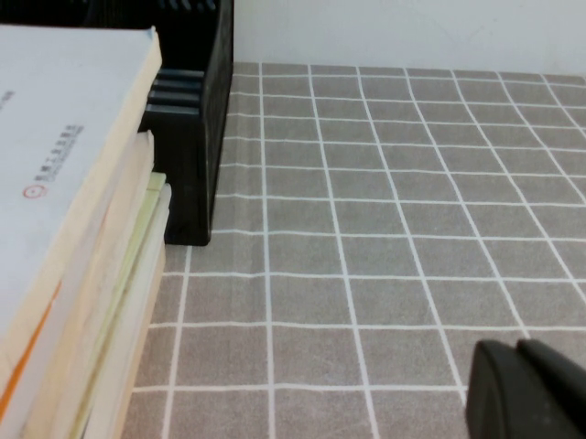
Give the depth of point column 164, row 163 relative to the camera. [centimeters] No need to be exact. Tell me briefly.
From where the picture was taken, point column 164, row 163 is about 31 centimeters away.
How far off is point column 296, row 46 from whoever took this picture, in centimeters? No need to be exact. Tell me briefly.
The depth of point column 296, row 46 is 57 centimeters.
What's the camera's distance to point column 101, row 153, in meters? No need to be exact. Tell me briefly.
The estimated depth of point column 101, row 153 from the camera is 0.19 meters.
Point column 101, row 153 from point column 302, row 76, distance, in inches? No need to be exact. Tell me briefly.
The distance from point column 101, row 153 to point column 302, row 76 is 15 inches.
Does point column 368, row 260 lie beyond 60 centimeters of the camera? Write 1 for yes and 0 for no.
0
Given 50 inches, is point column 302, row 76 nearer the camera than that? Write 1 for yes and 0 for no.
1
